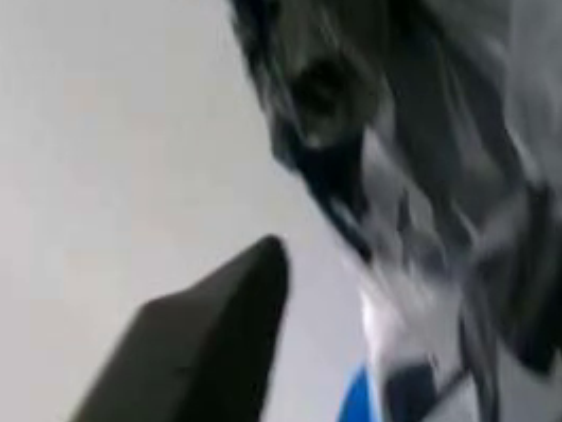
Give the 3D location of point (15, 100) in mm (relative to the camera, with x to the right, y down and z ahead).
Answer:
(-103, -32, 309)

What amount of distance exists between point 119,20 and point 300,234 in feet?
0.284

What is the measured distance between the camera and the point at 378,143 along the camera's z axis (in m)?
0.175

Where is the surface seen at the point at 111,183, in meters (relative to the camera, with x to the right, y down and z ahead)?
(-0.065, -0.008, 0.299)

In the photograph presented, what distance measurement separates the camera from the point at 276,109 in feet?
0.643

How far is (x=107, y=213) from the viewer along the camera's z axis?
12.02 inches

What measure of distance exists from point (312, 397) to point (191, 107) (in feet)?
0.318

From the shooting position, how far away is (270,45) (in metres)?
0.196

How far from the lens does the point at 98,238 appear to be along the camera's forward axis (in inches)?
12.31

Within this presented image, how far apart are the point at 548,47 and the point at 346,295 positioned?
0.117 meters

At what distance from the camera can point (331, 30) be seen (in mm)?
179

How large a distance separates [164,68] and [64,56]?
4.5 cm

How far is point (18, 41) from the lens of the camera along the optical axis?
297mm

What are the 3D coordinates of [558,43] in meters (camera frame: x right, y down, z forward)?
(0.068, -0.031, 0.162)

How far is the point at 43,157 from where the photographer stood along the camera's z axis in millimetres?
312

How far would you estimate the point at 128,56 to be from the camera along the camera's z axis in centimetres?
27.3
